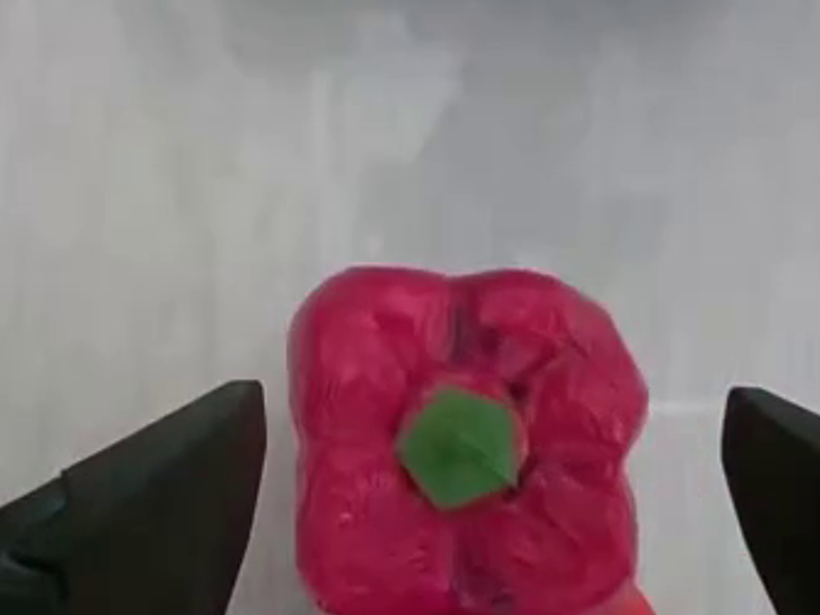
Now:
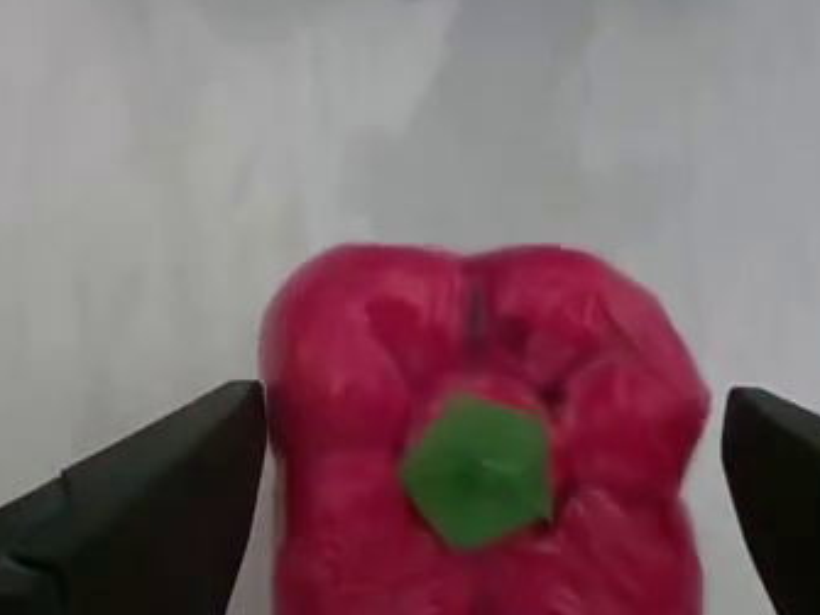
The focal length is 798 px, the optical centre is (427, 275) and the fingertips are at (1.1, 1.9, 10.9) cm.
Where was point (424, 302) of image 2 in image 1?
[419, 314]
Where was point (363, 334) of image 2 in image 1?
[370, 337]
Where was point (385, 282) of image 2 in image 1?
[388, 297]
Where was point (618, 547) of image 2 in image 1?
[567, 508]
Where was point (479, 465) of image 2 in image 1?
[459, 443]
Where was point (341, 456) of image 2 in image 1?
[349, 434]
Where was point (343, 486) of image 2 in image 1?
[351, 457]
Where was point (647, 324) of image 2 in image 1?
[597, 335]
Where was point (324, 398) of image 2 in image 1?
[336, 387]
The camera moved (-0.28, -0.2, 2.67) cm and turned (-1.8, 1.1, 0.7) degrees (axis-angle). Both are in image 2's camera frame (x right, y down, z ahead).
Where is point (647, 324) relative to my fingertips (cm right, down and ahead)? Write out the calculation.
Match in image 1: (597, 335)
Lens distortion: small
Without the rotation = (597, 335) rotated by (1.8, -1.1, -0.7) degrees = (581, 308)
Disparity in x = 581 − 647 = -66 px
Pixels from centre = 581 − 427 = 154 px
Depth = (focal length × move right − pixels from centre × move ahead) / disparity = (798 × (-0.28) − 154 × 2.67) / (-66) = (-223.44 − 411.18) / (-66) = -634.62 / (-66) = 9.6 cm
Right of the camera = (x − centre x) × depth / focal length = (647 − 427) × 9.6 / 798 = 2.6 cm
Down from the camera = (y − centre y) × depth / focal length = (324 − 275) × 9.6 / 798 = 0.6 cm
From the fingertips = (right, down, depth) − fingertips = (2.6, 0.6, 9.6) − (1.1, 1.9, 10.9) = (1.5, -1.3, -1.3) cm
Between the fingers? maybe
